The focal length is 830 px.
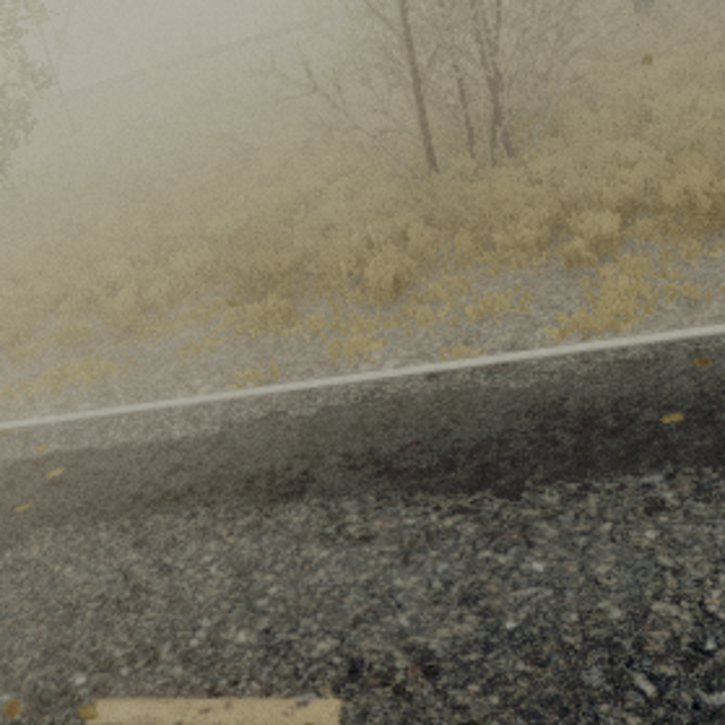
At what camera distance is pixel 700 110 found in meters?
11.7

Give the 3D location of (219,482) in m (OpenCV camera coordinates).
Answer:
(-1.19, 0.93, 6.81)

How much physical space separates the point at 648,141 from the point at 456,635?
8875mm

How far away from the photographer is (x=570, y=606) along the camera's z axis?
16.3 ft

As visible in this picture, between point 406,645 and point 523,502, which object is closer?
point 406,645

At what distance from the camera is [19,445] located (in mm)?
8260

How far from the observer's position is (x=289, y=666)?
5009 mm

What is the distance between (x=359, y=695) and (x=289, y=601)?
87 centimetres

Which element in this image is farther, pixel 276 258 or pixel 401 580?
pixel 276 258

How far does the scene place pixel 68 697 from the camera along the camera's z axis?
5.15 metres

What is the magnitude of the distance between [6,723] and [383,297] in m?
5.80

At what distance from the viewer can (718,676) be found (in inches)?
175

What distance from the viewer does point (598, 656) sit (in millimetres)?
4664

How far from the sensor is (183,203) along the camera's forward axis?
46.7 ft

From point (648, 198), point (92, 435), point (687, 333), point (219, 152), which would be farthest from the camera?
point (219, 152)

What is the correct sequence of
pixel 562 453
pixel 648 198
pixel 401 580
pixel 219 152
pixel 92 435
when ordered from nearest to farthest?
pixel 401 580 < pixel 562 453 < pixel 92 435 < pixel 648 198 < pixel 219 152

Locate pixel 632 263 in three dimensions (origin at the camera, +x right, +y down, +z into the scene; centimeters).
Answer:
(259, -103, 854)

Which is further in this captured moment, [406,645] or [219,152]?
[219,152]

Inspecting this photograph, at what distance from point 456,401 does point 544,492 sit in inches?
56.5

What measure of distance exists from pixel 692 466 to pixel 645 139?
23.9 feet

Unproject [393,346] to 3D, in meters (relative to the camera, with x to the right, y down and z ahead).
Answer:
(0.26, -0.20, 8.59)

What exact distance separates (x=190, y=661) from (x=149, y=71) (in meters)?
31.3

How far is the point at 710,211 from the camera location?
8869 millimetres
